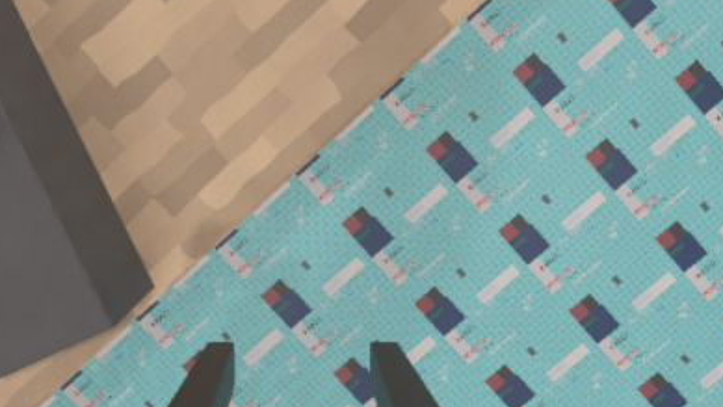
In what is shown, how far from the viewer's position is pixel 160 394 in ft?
3.27

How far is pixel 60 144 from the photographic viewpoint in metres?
0.16

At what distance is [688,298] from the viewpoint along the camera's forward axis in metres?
1.12

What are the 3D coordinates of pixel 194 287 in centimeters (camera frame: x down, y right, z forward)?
(17.2, -34.6, 98.1)

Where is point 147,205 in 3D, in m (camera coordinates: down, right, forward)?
(0.001, -0.084, 0.183)

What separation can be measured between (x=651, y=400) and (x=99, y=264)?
4.124 ft

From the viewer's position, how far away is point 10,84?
14.1 cm

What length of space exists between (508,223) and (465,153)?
0.17 m

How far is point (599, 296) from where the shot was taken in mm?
1096

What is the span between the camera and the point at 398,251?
103.0 cm

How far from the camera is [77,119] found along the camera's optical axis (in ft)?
0.58

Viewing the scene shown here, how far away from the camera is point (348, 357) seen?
1041mm
